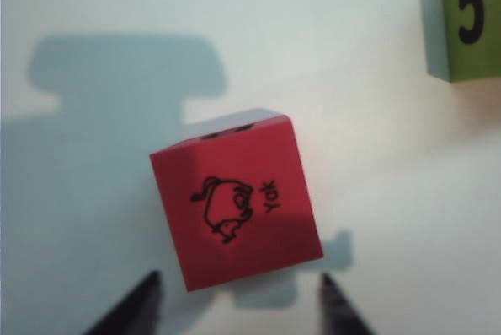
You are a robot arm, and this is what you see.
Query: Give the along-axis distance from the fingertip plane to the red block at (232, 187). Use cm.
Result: 4.0 cm.
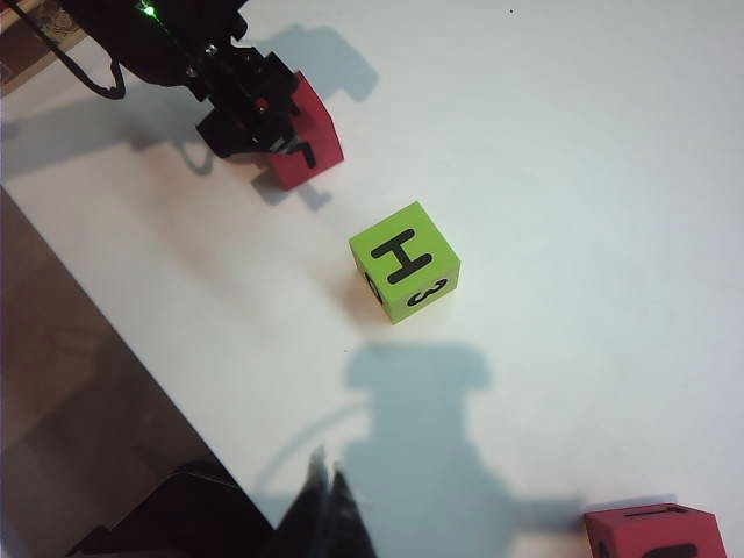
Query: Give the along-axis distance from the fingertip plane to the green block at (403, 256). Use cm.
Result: 22.0 cm.
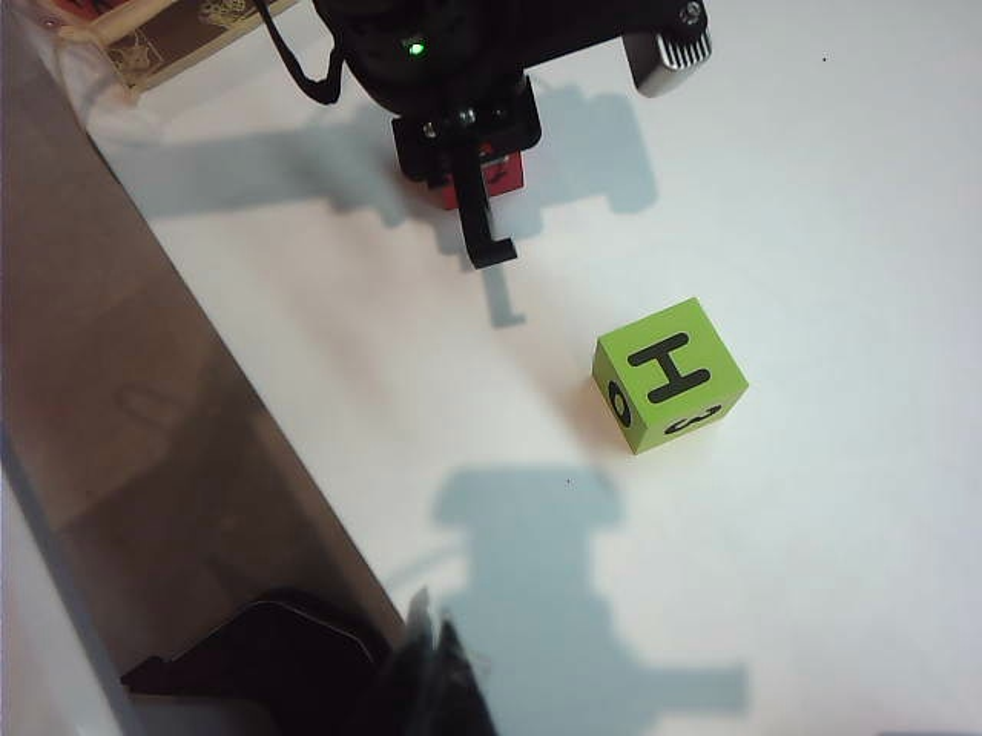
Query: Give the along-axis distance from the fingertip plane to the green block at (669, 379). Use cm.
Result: 20.9 cm.
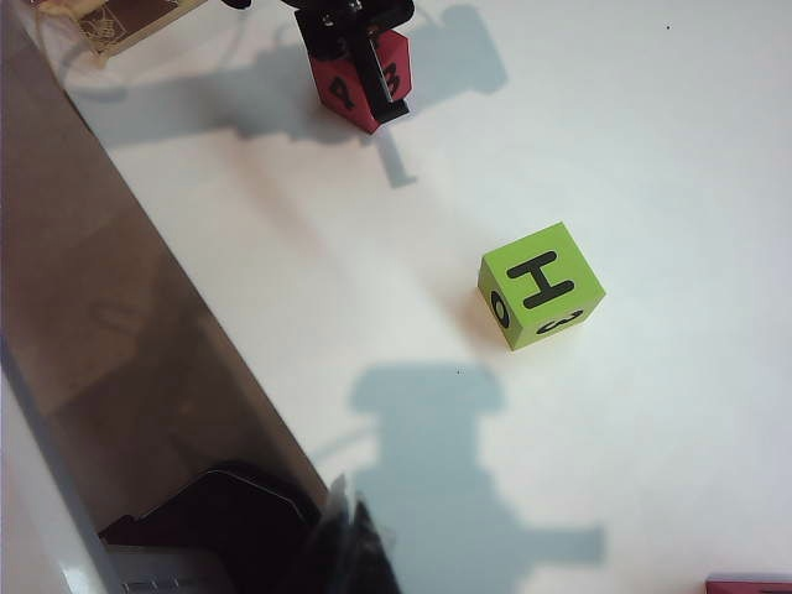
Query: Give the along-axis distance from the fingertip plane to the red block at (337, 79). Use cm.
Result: 34.2 cm.
